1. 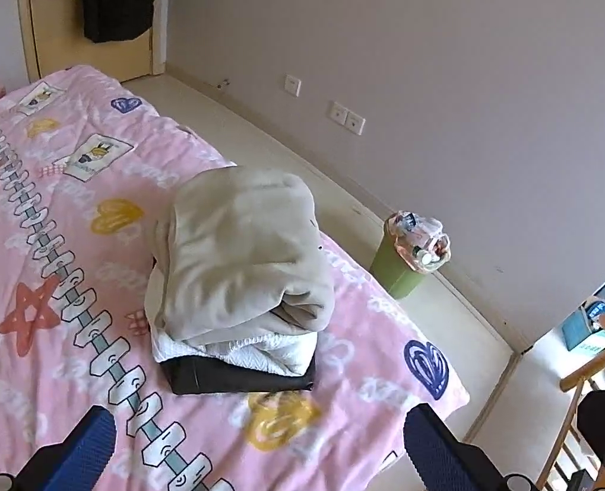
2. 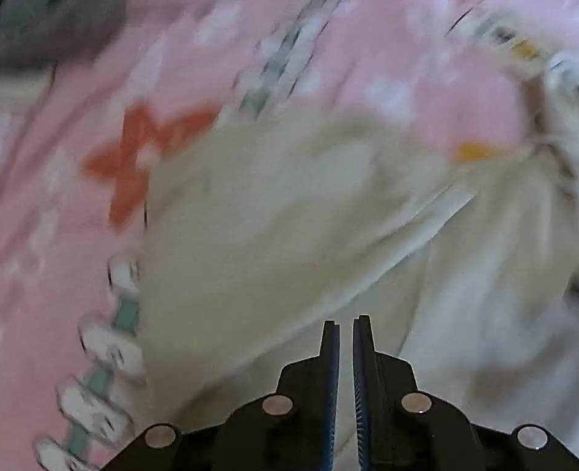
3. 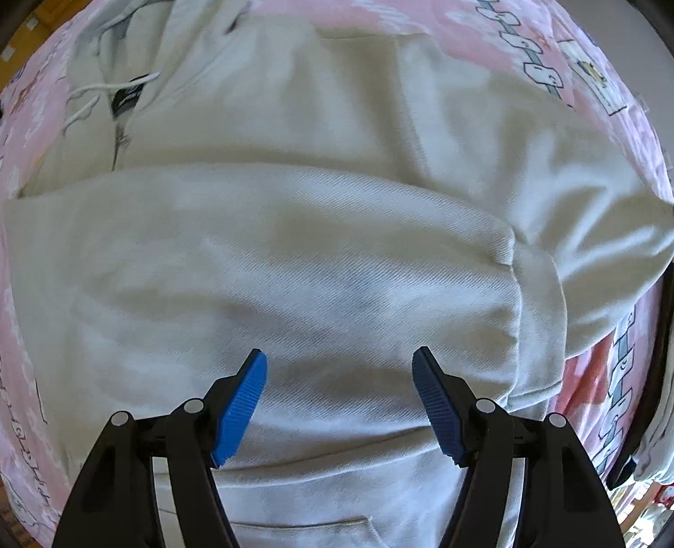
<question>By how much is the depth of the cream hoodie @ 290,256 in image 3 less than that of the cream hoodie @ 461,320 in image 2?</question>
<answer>11.0 centimeters</answer>
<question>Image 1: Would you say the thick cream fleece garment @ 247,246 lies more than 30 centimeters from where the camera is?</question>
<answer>Yes</answer>
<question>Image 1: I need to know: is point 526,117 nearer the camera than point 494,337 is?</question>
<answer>Yes</answer>
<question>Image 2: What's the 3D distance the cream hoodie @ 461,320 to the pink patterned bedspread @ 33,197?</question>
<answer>Around 43.7 centimeters</answer>
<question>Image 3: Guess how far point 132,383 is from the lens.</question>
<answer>Around 15.7 centimeters</answer>
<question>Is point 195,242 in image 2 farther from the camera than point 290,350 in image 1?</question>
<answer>No</answer>
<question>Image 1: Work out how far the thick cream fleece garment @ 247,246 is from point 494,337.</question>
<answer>Around 134.1 centimeters</answer>
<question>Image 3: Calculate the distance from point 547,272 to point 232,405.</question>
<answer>Around 22.9 centimeters</answer>
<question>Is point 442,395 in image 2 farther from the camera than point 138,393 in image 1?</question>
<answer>No</answer>
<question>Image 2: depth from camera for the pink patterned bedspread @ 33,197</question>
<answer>Around 33.1 centimeters</answer>
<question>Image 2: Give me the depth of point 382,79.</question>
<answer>Around 40.0 centimeters</answer>
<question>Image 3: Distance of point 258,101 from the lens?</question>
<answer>Around 17.6 centimeters</answer>
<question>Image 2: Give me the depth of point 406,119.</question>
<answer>Around 37.4 centimeters</answer>
